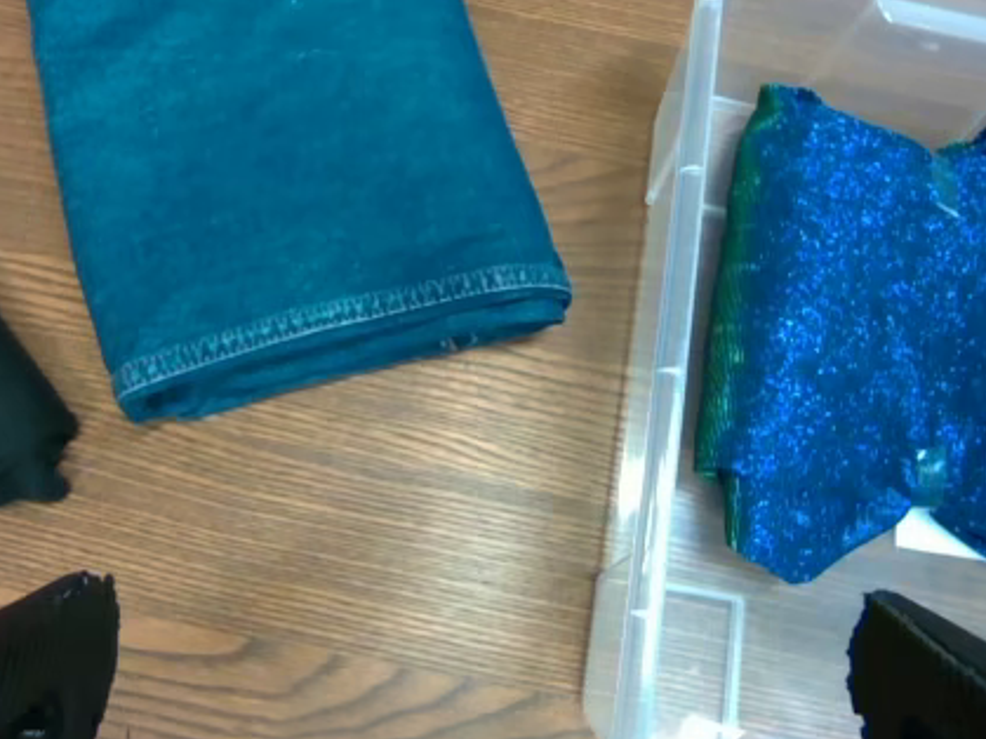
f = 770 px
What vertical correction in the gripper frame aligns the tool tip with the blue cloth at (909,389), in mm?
Shift 108 mm down.
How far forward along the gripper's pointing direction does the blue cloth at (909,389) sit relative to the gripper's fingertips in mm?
251 mm.
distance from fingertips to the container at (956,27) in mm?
It's 405 mm.
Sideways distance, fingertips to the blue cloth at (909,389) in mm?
Close to 208 mm to the right.
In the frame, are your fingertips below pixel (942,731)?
No.
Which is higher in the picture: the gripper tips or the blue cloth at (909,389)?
In the picture, the blue cloth at (909,389) appears higher than the gripper tips.
